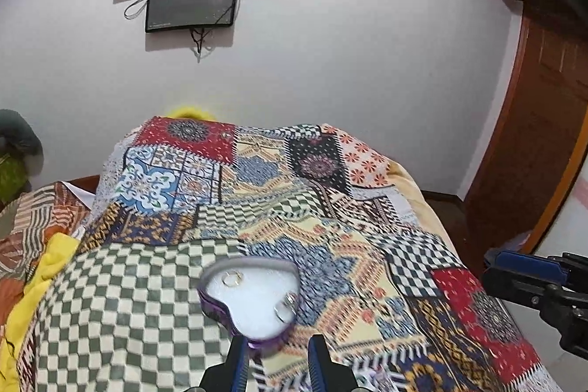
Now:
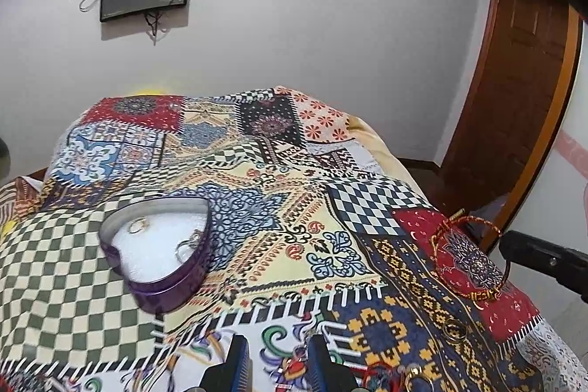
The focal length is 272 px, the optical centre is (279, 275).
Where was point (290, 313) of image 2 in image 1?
[369, 367]
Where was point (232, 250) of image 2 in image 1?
[314, 308]
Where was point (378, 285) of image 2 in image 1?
[424, 344]
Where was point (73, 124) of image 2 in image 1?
[126, 142]
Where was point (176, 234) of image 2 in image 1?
[271, 292]
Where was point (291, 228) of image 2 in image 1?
[363, 294]
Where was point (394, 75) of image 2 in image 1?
[426, 109]
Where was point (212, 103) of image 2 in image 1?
[263, 137]
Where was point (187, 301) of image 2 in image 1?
[281, 350]
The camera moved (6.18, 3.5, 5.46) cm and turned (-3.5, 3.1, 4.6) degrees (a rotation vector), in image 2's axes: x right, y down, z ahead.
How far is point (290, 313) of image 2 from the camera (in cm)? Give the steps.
Match in image 1: (369, 367)
Lens distortion: too large to triangulate
Estimated depth ≈ 16.4 cm
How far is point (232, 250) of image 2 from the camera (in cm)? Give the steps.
Match in image 1: (314, 308)
Lens distortion: small
With the camera's turn undone = (314, 308) rotated by (3.5, -3.1, -4.6) degrees = (301, 289)
Parallax in x = 301 − 232 = 69 px
Pixels from centre = 301 − 279 = 22 px
Depth = (focal length × move right − pixels from centre × move ahead) ÷ parallax = (272 × 6.18 − 22 × 5.46) ÷ 69 = (1680.96 − 120.12) ÷ 69 = 1560.84 ÷ 69 = 22.6 cm
